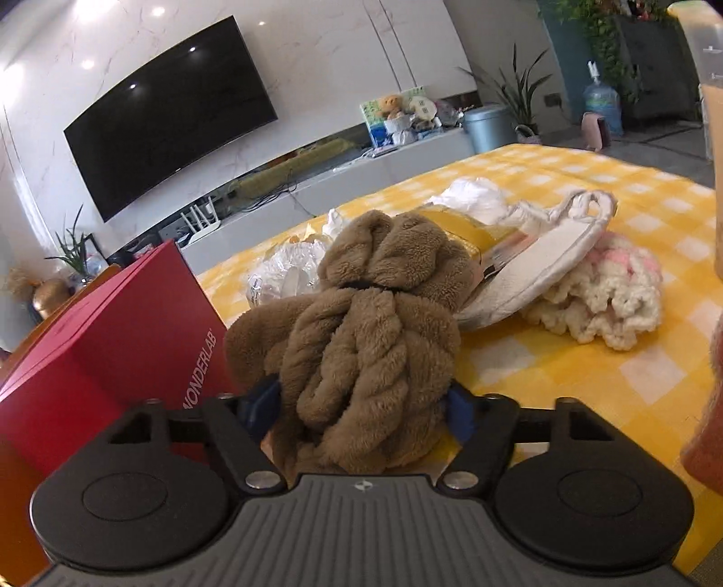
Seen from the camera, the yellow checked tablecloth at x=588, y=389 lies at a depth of 12 cm.
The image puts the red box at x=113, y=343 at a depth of 9 cm.
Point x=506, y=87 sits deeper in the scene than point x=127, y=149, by 27 cm.
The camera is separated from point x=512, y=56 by 148 cm.
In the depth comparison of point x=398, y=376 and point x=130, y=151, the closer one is point x=398, y=376.
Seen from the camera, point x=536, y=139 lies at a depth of 141 cm.
